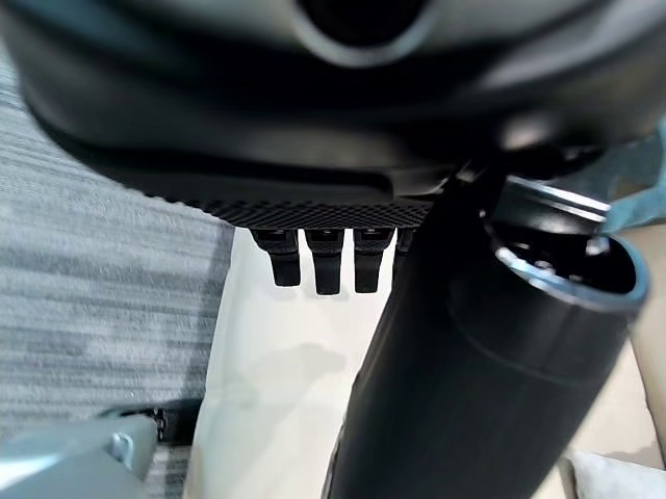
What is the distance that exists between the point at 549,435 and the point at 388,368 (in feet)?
0.122

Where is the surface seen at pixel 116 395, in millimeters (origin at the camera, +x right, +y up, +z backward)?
(-433, -250, -587)

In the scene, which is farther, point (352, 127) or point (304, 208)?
point (304, 208)

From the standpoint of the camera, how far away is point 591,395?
0.225ft

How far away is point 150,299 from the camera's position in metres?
0.640

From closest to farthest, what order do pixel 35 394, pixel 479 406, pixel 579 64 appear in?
pixel 579 64
pixel 479 406
pixel 35 394

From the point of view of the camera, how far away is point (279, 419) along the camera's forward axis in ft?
0.868

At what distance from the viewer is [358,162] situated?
0.202 feet

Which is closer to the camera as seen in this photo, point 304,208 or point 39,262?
point 304,208

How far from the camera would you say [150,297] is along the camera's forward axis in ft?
2.101

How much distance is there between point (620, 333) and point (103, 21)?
0.100 meters

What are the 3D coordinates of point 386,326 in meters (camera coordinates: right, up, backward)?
(0.010, -0.018, -0.085)

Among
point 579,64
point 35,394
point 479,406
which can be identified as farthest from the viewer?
point 35,394

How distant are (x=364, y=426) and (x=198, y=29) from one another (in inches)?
3.57

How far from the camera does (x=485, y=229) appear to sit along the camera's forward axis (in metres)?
0.062

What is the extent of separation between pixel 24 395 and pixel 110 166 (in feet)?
2.388

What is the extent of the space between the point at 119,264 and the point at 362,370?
2.317 feet

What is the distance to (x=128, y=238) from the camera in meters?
0.644

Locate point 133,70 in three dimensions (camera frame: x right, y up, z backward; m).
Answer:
(-0.032, 0.029, -0.047)

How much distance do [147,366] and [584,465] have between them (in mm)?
743

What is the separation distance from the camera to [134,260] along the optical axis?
642 mm

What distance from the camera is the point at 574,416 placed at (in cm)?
6.9

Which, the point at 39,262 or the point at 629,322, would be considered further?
the point at 39,262
